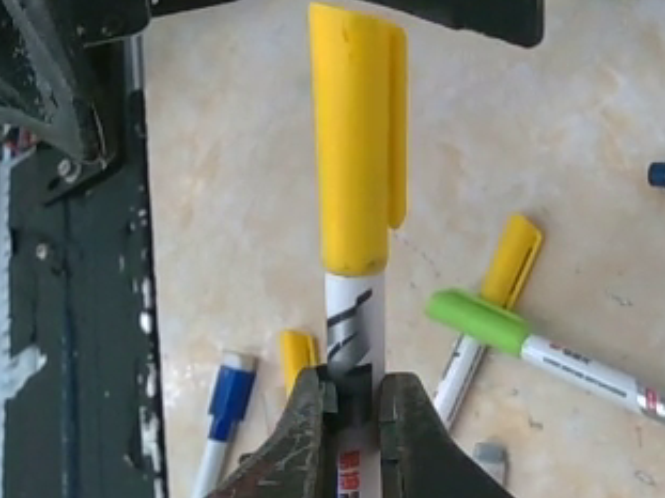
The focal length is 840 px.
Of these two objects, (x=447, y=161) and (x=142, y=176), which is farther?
(x=142, y=176)

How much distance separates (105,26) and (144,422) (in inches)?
10.20

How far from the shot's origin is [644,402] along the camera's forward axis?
25.9 cm

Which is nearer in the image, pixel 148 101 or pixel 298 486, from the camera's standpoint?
pixel 298 486

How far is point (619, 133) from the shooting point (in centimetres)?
30.8

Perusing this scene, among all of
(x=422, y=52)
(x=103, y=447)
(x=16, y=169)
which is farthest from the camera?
(x=16, y=169)

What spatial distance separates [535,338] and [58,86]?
197 mm

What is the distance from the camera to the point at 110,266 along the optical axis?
469mm

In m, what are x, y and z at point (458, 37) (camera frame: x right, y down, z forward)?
(0.056, -0.093, 0.367)

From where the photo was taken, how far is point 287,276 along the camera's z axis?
38.9 cm

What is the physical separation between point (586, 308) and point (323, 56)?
202mm

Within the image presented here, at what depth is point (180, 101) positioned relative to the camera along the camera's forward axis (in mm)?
475

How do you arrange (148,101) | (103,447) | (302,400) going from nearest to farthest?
(302,400) → (103,447) → (148,101)

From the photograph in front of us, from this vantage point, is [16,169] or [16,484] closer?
[16,484]

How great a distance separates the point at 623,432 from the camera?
0.904ft

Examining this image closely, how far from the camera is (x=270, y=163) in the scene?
1.371ft

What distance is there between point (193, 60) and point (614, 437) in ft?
1.035

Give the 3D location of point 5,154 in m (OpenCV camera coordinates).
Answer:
(-0.213, -0.061, 0.564)

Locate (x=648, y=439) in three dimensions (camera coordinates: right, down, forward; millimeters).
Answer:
(105, 63, 270)

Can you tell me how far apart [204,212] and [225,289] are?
48 mm

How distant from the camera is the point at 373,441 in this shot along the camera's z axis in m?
0.108

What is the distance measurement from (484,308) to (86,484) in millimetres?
241

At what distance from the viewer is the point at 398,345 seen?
34.1 cm
